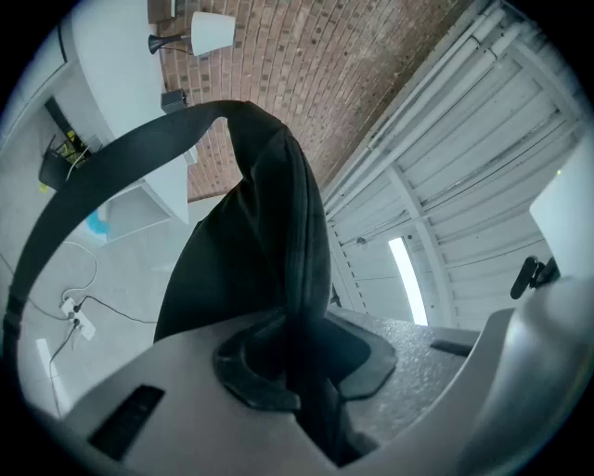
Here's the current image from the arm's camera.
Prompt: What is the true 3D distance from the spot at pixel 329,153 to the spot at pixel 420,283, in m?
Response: 1.851

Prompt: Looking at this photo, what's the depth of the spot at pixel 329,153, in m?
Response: 1.507

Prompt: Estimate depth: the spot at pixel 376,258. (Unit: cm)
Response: 221.7

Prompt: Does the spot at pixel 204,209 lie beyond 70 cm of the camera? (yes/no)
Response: yes

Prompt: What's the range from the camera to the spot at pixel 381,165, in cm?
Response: 129.9

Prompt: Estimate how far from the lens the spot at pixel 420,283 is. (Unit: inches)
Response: 49.6

